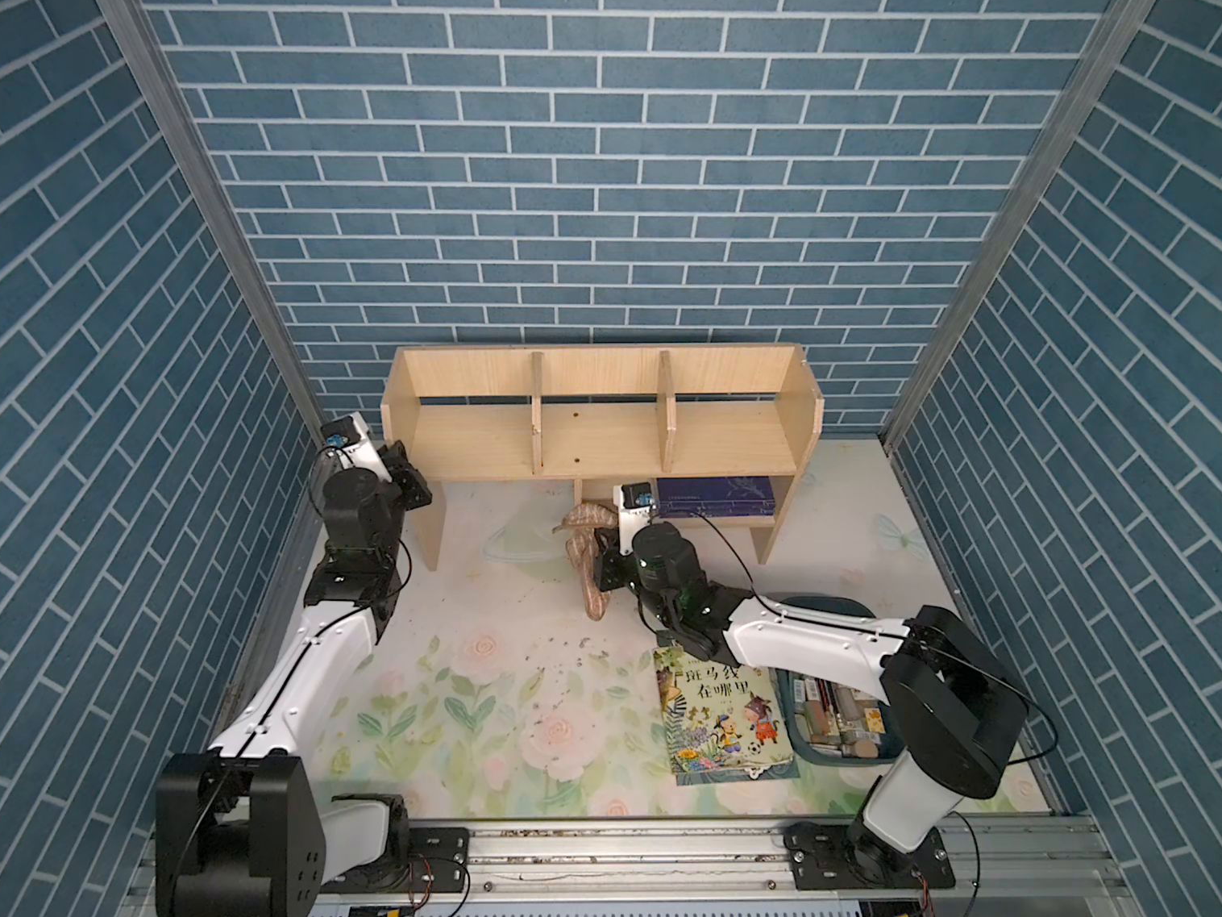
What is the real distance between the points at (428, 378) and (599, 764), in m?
0.603
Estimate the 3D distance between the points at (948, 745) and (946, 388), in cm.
84.2
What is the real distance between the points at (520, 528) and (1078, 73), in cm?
102.7
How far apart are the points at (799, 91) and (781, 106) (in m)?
0.027
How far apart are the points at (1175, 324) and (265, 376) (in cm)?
129.3
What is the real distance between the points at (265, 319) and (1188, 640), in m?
1.357
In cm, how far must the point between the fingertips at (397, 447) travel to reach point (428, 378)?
12.6
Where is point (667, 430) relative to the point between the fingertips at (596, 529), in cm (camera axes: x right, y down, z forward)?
9.1, -13.6, -8.8
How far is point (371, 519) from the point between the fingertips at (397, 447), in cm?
21.4
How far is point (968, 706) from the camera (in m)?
0.482
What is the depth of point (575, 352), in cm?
85.6
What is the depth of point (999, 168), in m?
0.864
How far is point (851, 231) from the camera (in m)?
0.937
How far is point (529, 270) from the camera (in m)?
0.981
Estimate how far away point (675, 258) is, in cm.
96.9
